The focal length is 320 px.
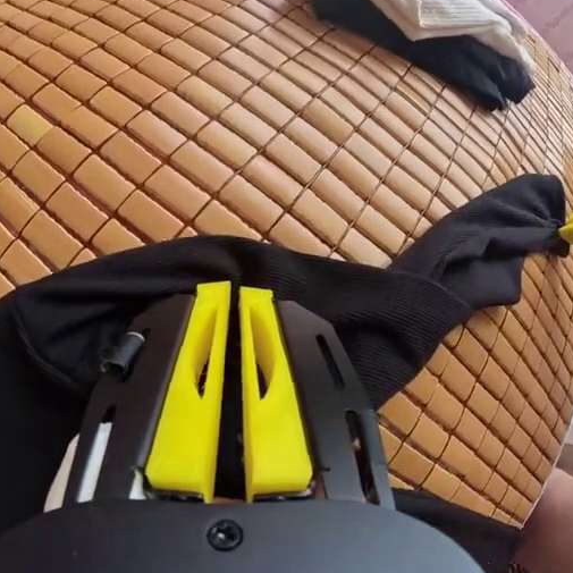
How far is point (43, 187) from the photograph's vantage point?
173 mm

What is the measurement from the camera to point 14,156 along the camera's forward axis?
167mm

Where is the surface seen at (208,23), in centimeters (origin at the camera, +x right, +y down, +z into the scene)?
(-6.4, -24.6, 23.2)

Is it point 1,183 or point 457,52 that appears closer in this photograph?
point 1,183

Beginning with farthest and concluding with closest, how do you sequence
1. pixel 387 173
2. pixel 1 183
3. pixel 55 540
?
pixel 387 173
pixel 1 183
pixel 55 540

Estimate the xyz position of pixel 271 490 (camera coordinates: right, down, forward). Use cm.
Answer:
(-0.2, 4.4, 6.1)

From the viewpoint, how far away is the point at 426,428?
229mm

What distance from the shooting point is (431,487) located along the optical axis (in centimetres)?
22.4

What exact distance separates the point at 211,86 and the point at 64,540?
0.278m

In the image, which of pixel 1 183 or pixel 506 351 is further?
pixel 506 351

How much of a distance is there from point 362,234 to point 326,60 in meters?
0.177

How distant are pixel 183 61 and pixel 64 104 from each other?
0.104 meters

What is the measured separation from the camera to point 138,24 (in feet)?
0.694

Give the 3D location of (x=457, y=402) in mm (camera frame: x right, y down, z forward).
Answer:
(147, 96, 242)

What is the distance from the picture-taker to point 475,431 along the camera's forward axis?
0.806 ft

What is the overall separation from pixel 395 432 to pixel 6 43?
1.592 feet

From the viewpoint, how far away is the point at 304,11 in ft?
0.880

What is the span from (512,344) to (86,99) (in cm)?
43.5

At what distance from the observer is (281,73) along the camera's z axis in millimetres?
244

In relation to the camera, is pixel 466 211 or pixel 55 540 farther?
pixel 466 211

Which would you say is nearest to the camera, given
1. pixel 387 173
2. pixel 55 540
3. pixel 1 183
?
pixel 55 540

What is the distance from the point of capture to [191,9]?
230 millimetres

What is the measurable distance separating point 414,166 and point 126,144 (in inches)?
9.47
